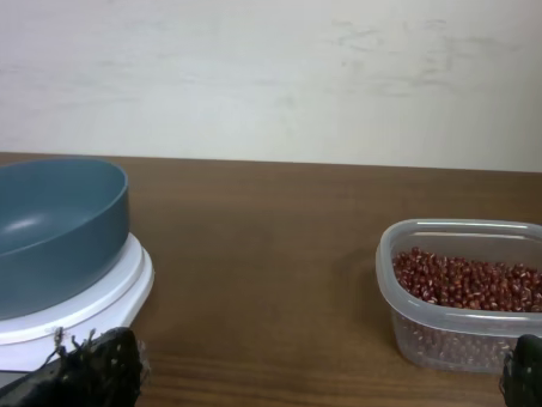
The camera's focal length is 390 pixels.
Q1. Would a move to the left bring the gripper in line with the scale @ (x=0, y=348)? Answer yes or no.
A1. Yes

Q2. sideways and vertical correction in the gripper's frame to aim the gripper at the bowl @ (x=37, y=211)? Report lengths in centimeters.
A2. Left 27.5 cm; down 8.1 cm

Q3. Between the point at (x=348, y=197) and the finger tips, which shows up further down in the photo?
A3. The finger tips

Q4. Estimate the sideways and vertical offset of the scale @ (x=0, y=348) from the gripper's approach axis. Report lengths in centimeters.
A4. Left 23.1 cm; down 13.1 cm

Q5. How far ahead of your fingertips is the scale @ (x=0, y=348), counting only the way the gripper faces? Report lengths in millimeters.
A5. 132 mm

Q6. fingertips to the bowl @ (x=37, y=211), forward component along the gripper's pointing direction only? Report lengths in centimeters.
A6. 25.5 cm

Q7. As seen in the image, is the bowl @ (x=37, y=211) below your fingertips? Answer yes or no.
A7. No

